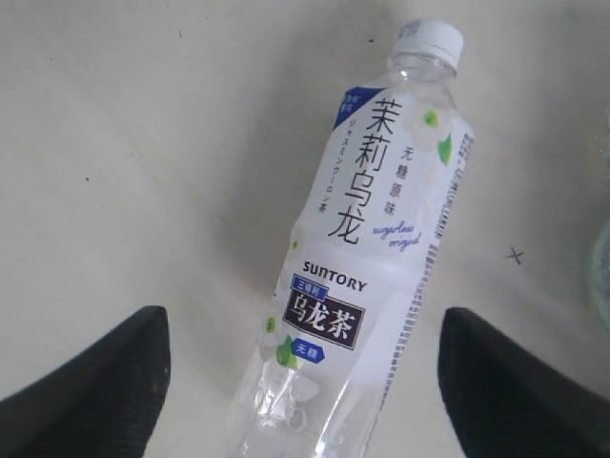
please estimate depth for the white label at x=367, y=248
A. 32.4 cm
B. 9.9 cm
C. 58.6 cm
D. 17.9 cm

D. 17.9 cm

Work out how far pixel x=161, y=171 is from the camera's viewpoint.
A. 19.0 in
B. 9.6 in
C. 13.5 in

B. 9.6 in

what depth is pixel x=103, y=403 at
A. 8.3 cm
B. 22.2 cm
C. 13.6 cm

A. 8.3 cm

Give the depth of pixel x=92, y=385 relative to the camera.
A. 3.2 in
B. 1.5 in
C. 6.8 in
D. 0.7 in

A. 3.2 in

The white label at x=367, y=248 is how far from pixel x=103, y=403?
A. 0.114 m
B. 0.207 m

A. 0.114 m

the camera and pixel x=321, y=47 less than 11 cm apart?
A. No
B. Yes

A. No

